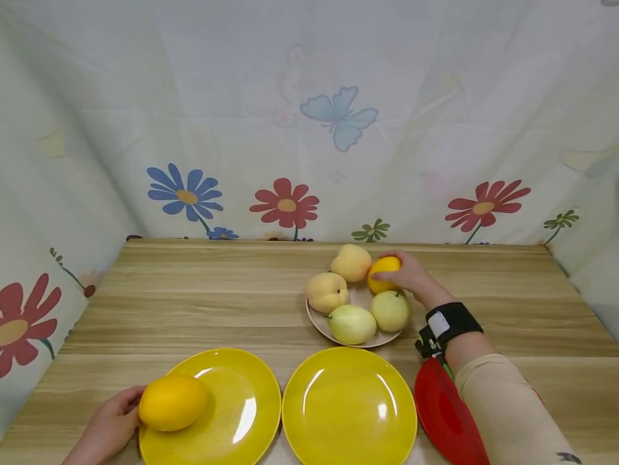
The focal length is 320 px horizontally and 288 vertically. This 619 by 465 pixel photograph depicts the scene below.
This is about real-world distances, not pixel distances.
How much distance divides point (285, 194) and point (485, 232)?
1.559 feet

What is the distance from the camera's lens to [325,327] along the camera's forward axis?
0.57 metres

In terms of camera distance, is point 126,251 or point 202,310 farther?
point 126,251

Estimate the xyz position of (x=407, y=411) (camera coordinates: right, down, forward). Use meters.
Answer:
(0.144, 0.291, 0.459)

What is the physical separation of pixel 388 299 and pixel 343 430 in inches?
8.70

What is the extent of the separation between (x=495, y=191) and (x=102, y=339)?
2.628ft

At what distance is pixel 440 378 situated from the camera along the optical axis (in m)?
0.48

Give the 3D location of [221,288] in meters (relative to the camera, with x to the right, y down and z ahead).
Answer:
(-0.183, 0.130, 0.665)

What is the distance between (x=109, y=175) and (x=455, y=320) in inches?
27.39

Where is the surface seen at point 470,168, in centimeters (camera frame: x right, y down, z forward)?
(30.0, -13.3, 58.0)

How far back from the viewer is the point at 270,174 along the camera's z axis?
0.63m

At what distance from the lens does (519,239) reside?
74.1 cm

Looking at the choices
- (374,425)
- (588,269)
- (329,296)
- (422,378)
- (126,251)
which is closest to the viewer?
(374,425)

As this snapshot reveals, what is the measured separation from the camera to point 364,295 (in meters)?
0.65

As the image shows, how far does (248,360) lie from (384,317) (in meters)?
0.24

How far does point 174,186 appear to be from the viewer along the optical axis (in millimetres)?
652

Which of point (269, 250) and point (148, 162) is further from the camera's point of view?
point (269, 250)

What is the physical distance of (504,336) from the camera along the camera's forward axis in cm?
57.4

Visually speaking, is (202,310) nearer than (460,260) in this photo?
Yes

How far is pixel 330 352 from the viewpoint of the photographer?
1.695 feet

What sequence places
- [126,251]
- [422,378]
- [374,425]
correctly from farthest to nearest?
[126,251] → [422,378] → [374,425]

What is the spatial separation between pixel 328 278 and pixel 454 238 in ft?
1.19

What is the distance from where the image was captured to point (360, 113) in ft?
1.67
